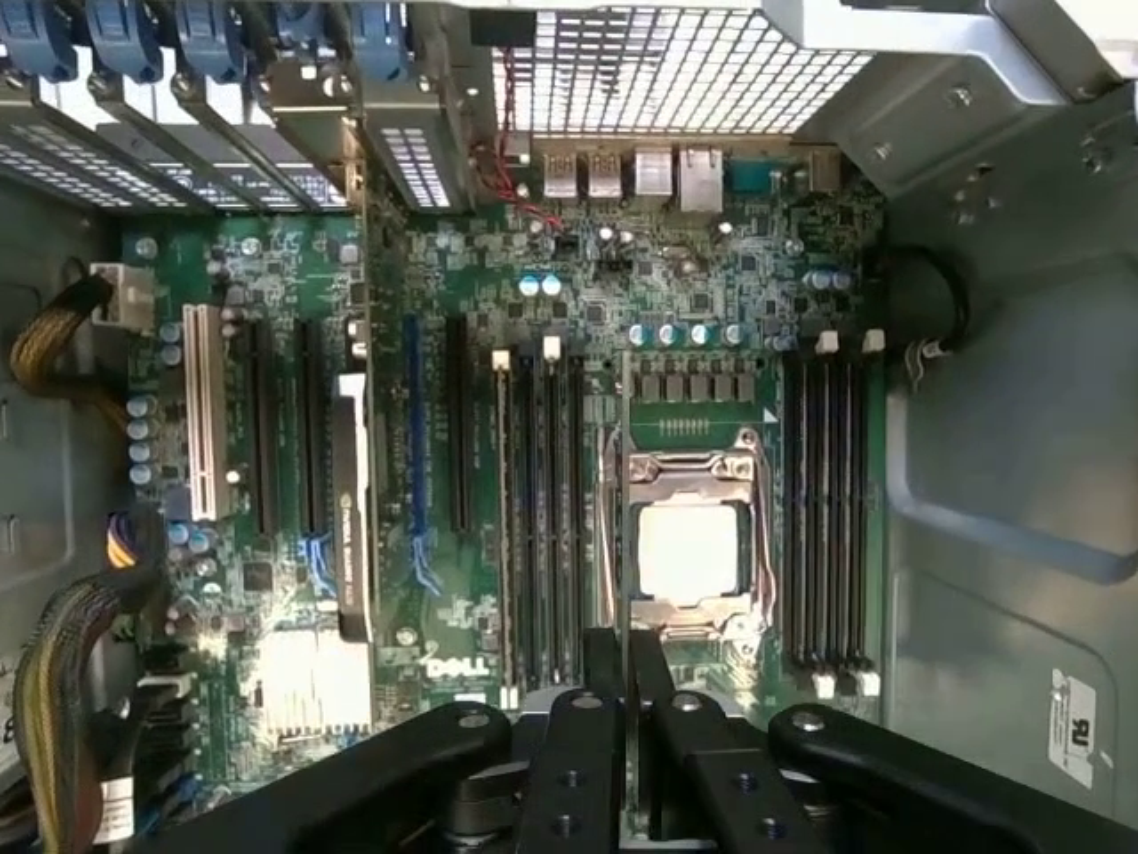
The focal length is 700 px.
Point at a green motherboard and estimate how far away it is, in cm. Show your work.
Pixel: (500, 354)
Endpoints: (165, 513), (883, 458)
Size in pixels = sqrt((883 - 165)**2 + (513 - 458)**2) = 720 px
Real size ~ 30.7 cm
Distance = focal length * real size / size in pixels = 700 * 30.7 / 720 = 29.8 cm
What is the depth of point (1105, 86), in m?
0.16
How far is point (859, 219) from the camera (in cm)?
30.5
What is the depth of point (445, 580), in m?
0.30
